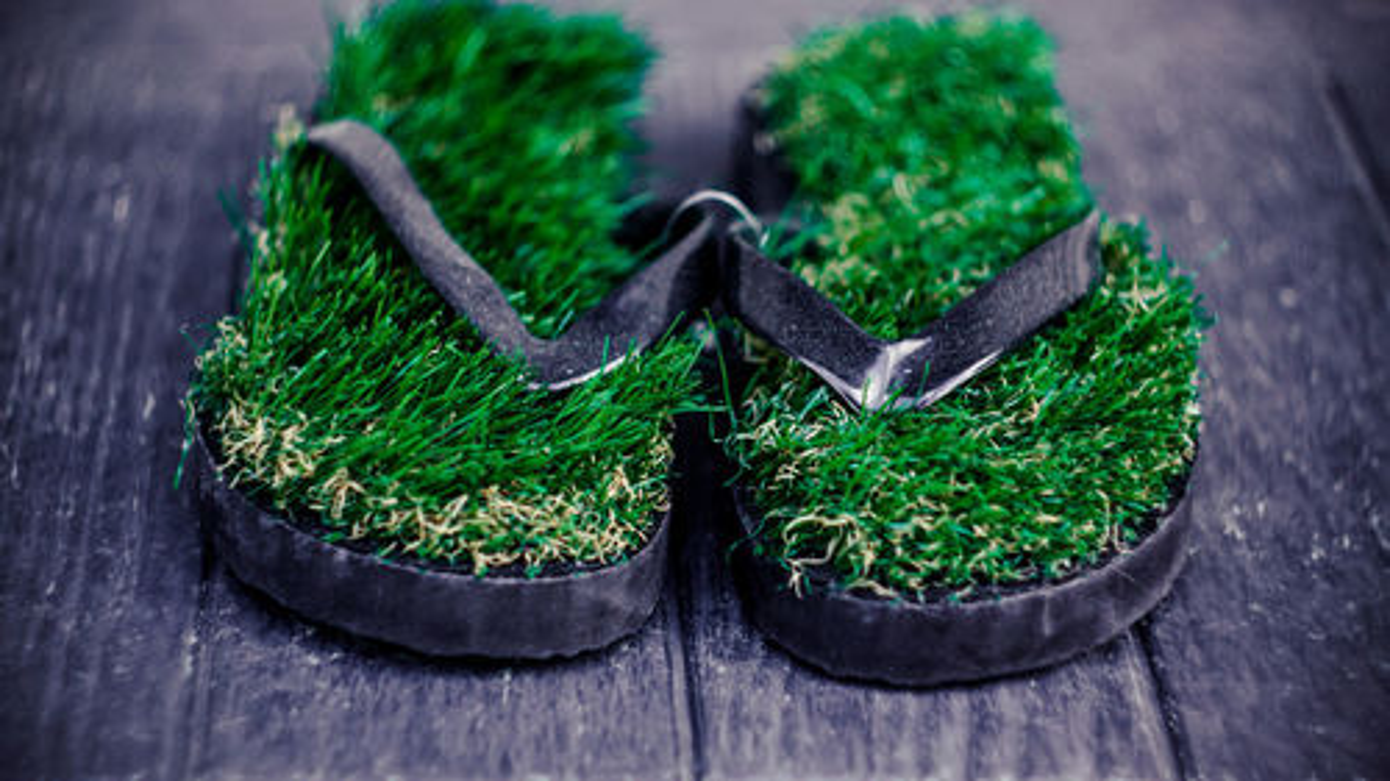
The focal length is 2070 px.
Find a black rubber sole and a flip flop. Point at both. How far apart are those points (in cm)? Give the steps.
Black rubber sole: at (938, 623), depth ~ 45.4 cm
Flip flop: at (949, 376), depth ~ 47.7 cm
Offset in the image plane ~ 5.5 cm
Depth offset = 47.7 - 45.4 = 2.3 cm
Total distance = sqrt(offset in the image plane**2 + depth offset**2) = sqrt(5.5**2 + 2.3**2) = 6.0 cm
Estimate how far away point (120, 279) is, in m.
0.578
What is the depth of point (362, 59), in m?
0.572
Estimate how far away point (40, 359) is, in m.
0.549
